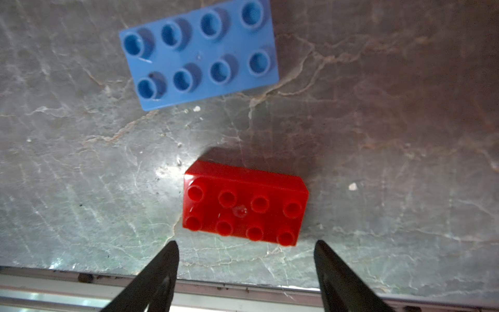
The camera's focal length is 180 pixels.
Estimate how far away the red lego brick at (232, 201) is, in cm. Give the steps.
Physical size: about 6.2 cm
Endpoints: (183, 193), (303, 213)
Apparent size = sqrt((303 - 183)^2 + (213 - 193)^2) = 122 px
Depth = focal length * physical size / apparent size = 180 * 6.2 / 122 = 9.1 cm
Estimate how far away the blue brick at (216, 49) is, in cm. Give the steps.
Physical size: about 6.3 cm
Endpoints: (129, 68), (273, 37)
Apparent size = sqrt((273 - 129)^2 + (68 - 37)^2) = 147 px
Depth = focal length * physical size / apparent size = 180 * 6.3 / 147 = 7.7 cm
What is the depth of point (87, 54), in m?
0.094
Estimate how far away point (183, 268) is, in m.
0.129
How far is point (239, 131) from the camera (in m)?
0.101
